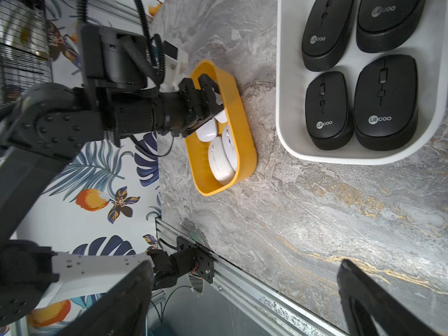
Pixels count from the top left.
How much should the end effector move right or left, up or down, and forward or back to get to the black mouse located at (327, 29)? 9.9 centimeters right, then 12.4 centimeters up, then 22.2 centimeters forward.
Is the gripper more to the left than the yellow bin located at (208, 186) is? No.
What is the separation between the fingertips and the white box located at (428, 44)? About 27.3 centimeters.
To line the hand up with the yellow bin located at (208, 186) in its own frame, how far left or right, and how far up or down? 9.2 centimeters left, then 14.4 centimeters down.
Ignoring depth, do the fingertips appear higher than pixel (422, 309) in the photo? Yes.
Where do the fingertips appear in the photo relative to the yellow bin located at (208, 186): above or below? Below.
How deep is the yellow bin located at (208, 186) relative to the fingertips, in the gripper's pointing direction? About 29.8 centimeters.
